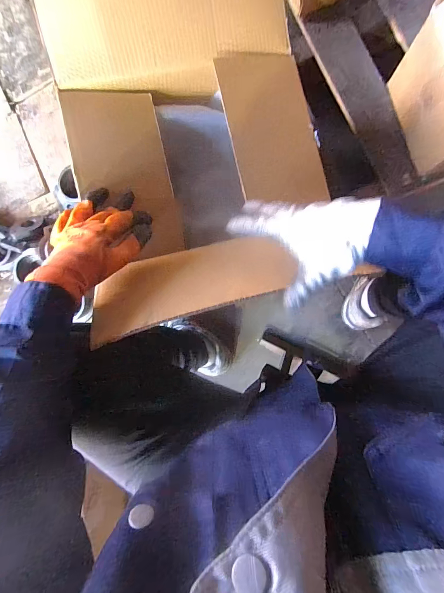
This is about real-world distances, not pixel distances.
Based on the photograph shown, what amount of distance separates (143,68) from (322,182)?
0.326 metres

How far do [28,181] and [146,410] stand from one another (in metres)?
0.679

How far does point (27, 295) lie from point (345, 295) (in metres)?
0.696

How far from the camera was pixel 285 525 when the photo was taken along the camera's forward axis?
152 mm

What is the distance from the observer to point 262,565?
0.475 feet

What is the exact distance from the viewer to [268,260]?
431 mm

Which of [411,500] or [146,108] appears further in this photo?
[146,108]

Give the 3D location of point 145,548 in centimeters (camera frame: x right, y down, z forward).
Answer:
(-4.4, 14.4, 18.1)

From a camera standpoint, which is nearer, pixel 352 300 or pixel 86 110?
pixel 86 110

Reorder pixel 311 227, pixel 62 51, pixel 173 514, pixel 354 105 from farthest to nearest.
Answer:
pixel 354 105, pixel 62 51, pixel 311 227, pixel 173 514

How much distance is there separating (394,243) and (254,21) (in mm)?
432

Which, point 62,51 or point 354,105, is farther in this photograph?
point 354,105

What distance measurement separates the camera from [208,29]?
44.2 centimetres

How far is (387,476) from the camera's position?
0.185 meters

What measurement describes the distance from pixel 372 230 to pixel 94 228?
0.306 meters

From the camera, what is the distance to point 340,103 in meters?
0.636

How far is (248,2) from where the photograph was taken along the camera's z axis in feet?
1.436

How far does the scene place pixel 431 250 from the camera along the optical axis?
25.1 centimetres

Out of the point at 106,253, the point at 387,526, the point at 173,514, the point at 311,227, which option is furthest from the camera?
the point at 106,253

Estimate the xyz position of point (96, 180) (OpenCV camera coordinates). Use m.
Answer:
(-0.186, -0.173, 0.437)

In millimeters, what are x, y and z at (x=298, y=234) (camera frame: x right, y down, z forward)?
(77, -65, 308)

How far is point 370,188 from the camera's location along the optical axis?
0.633 metres

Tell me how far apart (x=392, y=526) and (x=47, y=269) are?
0.351 meters
